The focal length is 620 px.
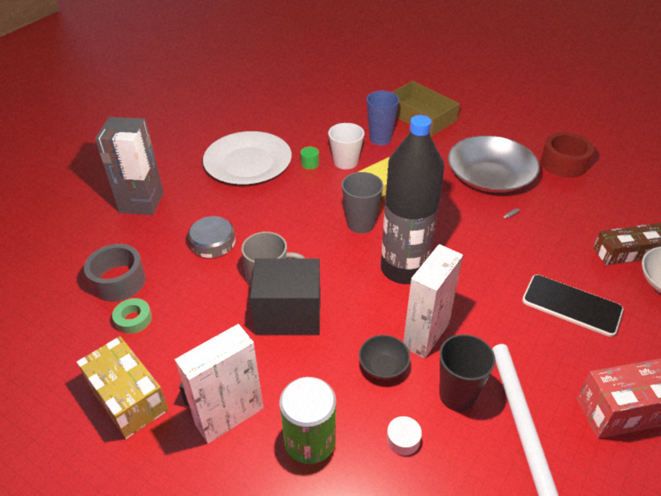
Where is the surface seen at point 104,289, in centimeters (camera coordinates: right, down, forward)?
(-38.5, 7.1, 105.1)

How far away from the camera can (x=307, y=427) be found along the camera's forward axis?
30.94 inches

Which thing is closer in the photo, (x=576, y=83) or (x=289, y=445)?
(x=289, y=445)

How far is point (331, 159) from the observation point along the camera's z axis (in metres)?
1.362

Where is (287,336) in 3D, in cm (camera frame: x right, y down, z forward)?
(-7.2, 14.5, 101.8)

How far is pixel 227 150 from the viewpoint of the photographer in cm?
137.6

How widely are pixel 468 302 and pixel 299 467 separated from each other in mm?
411

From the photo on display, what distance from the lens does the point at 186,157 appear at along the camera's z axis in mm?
1369

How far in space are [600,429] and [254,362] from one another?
1.627ft

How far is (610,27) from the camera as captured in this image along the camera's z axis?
1.811 m

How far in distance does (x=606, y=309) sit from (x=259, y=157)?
2.502 ft

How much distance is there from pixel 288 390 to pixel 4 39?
1.528m

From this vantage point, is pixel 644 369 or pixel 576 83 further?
pixel 576 83

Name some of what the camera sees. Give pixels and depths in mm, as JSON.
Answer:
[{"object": "can", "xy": [211, 236], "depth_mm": 1136}, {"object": "cup", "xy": [362, 207], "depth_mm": 1132}, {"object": "tray", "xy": [426, 105], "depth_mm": 1510}]

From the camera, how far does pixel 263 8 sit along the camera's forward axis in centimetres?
191.7

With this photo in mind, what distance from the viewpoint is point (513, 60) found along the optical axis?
1673 mm

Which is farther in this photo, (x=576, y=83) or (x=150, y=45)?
(x=150, y=45)

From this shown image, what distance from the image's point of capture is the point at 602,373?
34.45 inches
